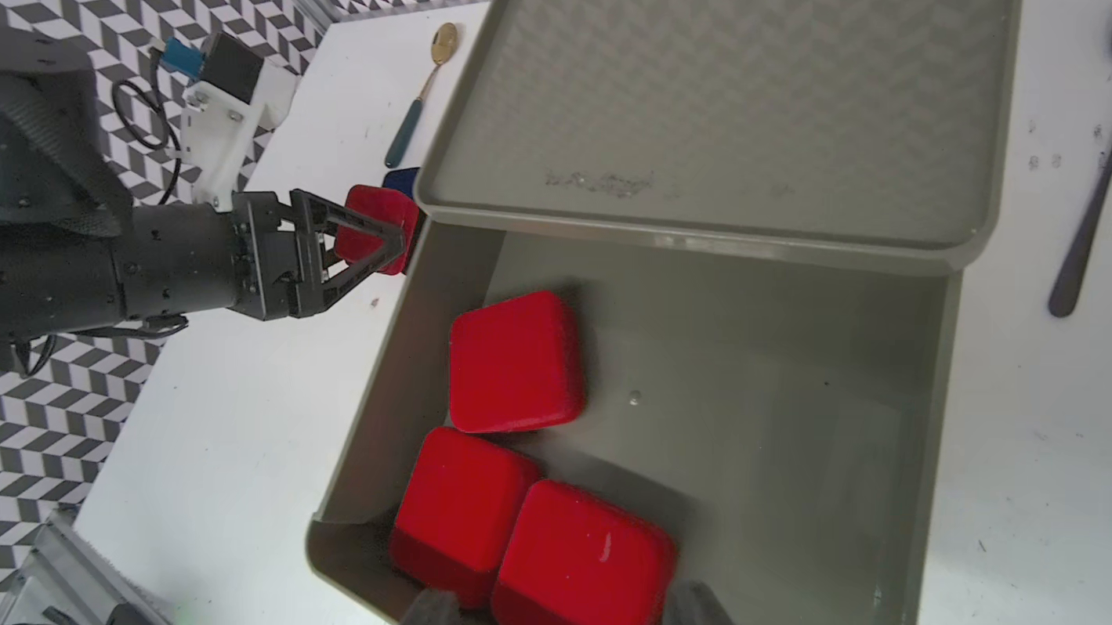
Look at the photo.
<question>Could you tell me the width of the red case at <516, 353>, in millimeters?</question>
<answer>58</answer>
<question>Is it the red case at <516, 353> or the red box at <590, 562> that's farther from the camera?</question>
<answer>red case</answer>
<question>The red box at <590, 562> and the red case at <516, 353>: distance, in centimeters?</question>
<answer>8.0</answer>
